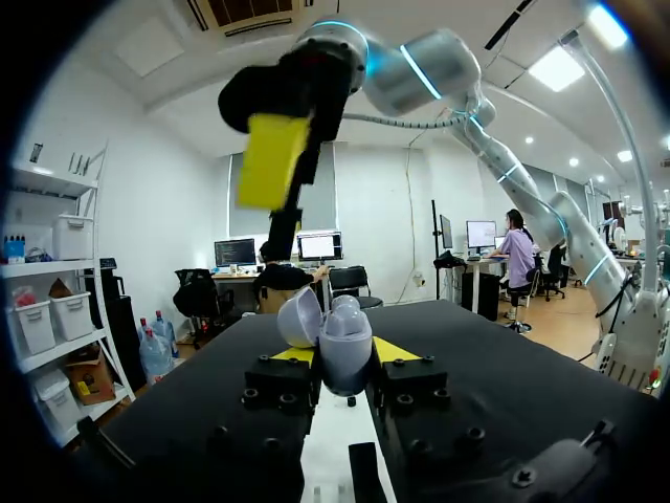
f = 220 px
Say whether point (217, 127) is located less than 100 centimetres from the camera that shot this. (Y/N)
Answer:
N
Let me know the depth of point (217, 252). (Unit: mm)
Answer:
I'd say 2535 millimetres.
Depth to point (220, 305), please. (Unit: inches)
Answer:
Depth: 74.1 inches.
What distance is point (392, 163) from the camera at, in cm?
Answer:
It's roughly 293.6 centimetres from the lens.
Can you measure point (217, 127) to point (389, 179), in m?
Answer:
About 2.392 metres.
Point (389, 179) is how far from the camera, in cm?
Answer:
Point (389, 179) sits about 293.7 centimetres away.
